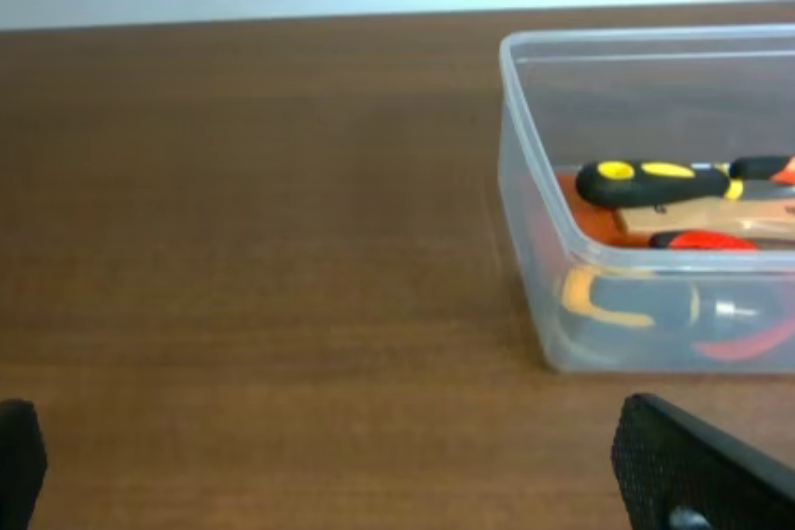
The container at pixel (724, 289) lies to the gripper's right.
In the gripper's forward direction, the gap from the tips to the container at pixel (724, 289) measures 14.6 centimeters.
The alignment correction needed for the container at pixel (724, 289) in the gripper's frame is 16.7 centimeters to the right and 6.9 centimeters down.
